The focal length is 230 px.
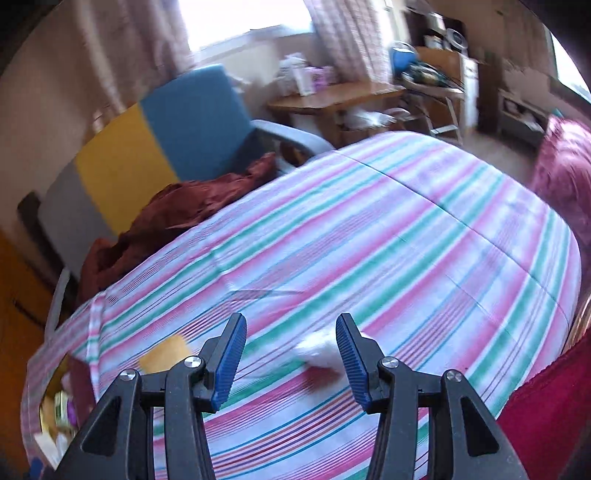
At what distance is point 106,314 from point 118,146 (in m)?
0.70

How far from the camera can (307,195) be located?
0.39 meters

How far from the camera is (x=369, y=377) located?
64mm

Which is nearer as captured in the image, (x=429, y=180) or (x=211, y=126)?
(x=429, y=180)

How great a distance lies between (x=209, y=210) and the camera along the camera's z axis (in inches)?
18.03

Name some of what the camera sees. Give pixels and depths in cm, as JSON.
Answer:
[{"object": "white wad", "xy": [320, 351], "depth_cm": 17.8}, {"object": "wooden side table", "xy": [333, 99], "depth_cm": 78.7}, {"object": "sponge", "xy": [166, 355], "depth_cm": 21.0}]

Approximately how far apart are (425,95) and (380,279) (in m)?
1.55

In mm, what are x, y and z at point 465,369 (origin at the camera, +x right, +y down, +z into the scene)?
(161, 117, 142)

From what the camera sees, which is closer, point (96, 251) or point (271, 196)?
point (271, 196)

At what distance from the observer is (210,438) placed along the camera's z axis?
15.5cm

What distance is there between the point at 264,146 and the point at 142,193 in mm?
541

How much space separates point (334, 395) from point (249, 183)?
489 mm

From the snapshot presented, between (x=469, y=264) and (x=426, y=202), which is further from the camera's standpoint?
(x=426, y=202)

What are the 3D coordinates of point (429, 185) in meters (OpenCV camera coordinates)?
(0.229, -0.098, 0.334)

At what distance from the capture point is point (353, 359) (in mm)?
77

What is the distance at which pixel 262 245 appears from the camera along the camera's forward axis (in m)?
0.34

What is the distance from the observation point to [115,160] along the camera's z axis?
2.170ft

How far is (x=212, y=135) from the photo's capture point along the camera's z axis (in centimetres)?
79.9
